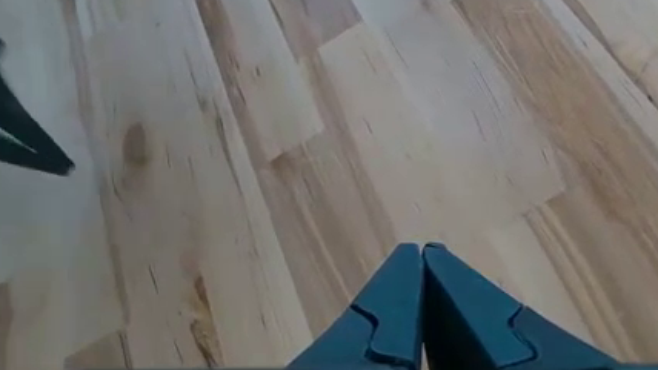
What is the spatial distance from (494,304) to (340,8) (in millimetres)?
239

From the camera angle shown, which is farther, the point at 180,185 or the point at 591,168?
the point at 180,185

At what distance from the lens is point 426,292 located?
84 mm

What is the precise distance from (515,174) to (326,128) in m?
0.097

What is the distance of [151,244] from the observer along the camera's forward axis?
27.5 cm

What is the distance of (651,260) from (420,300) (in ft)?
0.481

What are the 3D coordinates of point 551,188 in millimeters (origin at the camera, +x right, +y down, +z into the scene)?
(93, 1, 201)

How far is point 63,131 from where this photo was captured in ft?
1.100

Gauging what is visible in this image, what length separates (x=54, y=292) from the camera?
11.43 inches

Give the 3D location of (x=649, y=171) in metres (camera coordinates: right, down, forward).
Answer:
(0.128, -0.005, 0.187)

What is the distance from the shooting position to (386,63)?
0.255 metres

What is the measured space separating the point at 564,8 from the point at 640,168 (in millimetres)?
87

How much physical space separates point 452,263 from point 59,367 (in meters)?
0.253

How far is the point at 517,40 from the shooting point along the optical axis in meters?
0.230

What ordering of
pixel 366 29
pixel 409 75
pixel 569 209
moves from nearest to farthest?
pixel 569 209, pixel 409 75, pixel 366 29

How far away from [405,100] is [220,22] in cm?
14.0

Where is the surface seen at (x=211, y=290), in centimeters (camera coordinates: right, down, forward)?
(-5.6, 5.2, 25.0)

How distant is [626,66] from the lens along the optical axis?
0.672 feet

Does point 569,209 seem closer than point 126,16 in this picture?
Yes

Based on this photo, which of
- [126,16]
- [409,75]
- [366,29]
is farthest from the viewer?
[126,16]

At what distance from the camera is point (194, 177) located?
27.9cm

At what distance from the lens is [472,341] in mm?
66

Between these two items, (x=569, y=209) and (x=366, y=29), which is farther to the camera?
(x=366, y=29)
